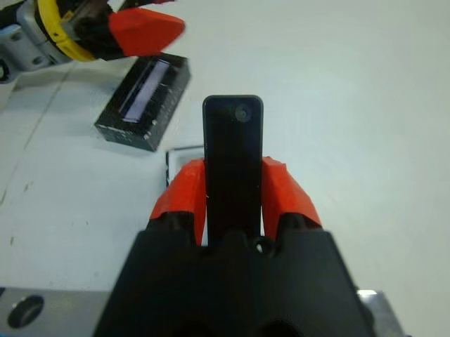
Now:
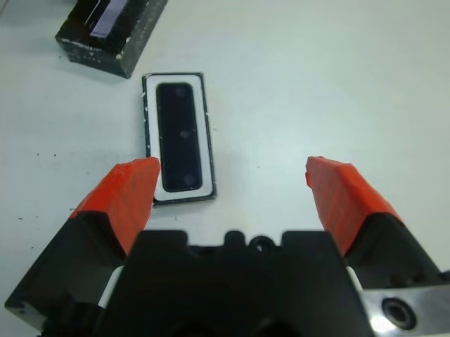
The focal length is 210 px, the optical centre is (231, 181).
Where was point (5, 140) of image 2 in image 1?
[46, 212]
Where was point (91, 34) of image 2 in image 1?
[124, 119]
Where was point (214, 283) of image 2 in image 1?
on the gripper
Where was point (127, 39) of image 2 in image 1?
[154, 122]
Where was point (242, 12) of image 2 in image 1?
[251, 86]
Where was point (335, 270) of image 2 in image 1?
on the gripper
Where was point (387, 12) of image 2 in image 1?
[390, 66]
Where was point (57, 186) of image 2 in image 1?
[87, 254]
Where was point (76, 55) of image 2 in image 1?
[111, 137]
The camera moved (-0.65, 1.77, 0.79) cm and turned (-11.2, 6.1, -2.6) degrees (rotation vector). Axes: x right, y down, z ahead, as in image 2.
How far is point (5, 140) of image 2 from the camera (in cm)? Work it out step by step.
Same point in image 1: (46, 212)
Lens distortion: too large to triangulate
Depth by eye ≈ 15.9 cm
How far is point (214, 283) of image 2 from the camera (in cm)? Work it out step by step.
Same point in image 1: it moves with the camera, so can't triangulate
Depth by eye ≈ 4.8 cm
